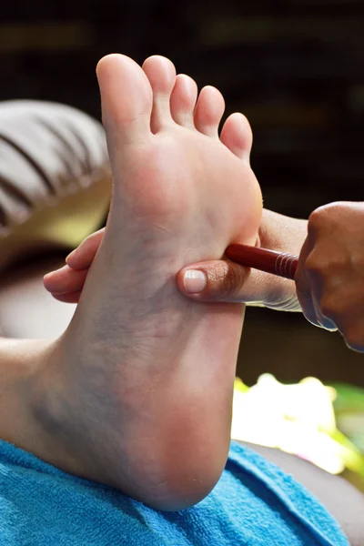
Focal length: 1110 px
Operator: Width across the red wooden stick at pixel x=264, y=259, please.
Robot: 1.2 cm
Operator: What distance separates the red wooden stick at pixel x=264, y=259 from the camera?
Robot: 59.9 cm
